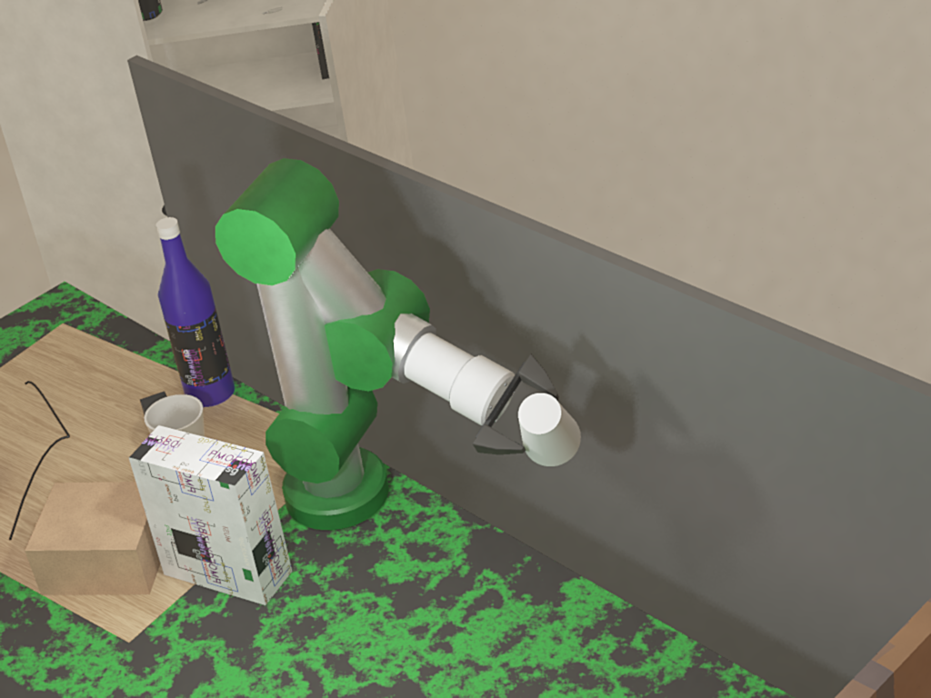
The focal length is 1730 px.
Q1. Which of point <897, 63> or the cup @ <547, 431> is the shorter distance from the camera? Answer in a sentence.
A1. Of point <897, 63> and the cup @ <547, 431>, the camera is closer to the cup @ <547, 431>.

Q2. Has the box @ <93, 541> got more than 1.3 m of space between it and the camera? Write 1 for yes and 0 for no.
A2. 1

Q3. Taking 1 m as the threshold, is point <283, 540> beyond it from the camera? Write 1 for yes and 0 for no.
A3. 1

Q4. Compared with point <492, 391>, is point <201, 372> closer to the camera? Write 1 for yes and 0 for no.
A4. 0

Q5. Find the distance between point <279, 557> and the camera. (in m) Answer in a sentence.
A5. The camera is separated from point <279, 557> by 2.22 m.

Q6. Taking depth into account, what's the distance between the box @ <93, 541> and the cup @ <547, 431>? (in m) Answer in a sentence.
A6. Measured in 3D, the distance from the box @ <93, 541> to the cup @ <547, 431> is 0.62 m.

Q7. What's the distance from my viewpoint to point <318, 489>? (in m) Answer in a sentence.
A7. The estimated depth of point <318, 489> from the camera is 2.31 m.

